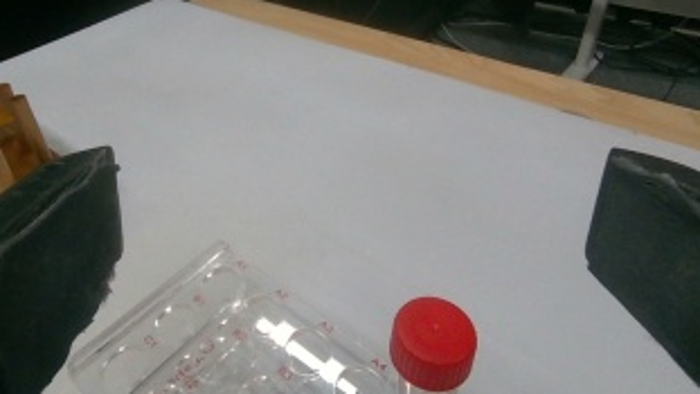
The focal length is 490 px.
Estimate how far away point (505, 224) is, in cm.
31.8
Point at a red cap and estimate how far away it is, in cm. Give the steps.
Location: (435, 332)
Opposite edges: (391, 337), (473, 351)
Apparent size = sqrt((473 - 391)^2 + (351 - 337)^2) = 83 px
True size ≈ 2.0 cm
Depth = focal length * true size / apparent size = 490 * 2.0 / 83 = 11.8 cm
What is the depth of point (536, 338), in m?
0.252
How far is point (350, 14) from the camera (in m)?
1.709
